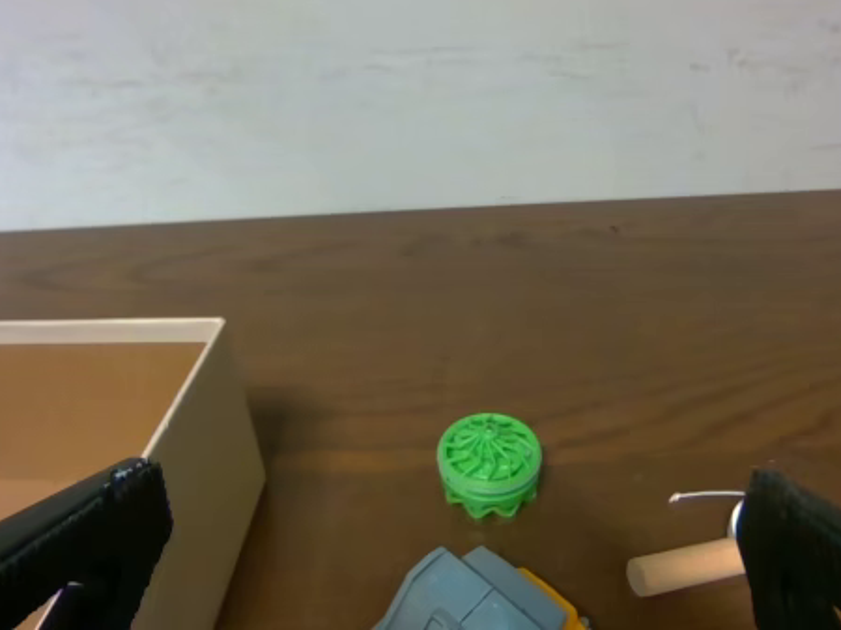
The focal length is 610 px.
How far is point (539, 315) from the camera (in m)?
0.45
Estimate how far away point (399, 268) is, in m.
0.51
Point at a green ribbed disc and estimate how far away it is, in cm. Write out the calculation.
Position in the image: (490, 449)
Edge pixels: (440, 466), (539, 466)
Size in pixels = 539 - 440 = 99 px
Real size: about 4.7 cm
Distance = focal length * real size / size in pixels = 610 * 4.7 / 99 = 29.0 cm
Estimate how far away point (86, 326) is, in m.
0.27
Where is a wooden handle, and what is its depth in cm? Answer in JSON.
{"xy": [694, 565], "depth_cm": 25.2}
